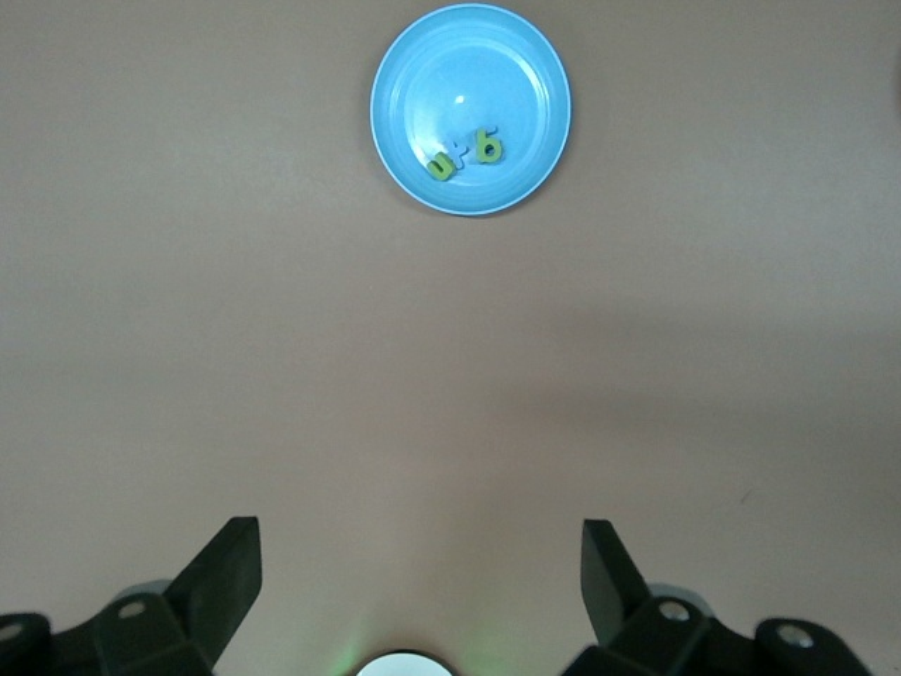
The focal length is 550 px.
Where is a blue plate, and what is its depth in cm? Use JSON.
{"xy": [470, 80], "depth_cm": 55.3}
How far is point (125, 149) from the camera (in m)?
0.58
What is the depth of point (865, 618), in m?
0.67
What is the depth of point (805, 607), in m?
0.67
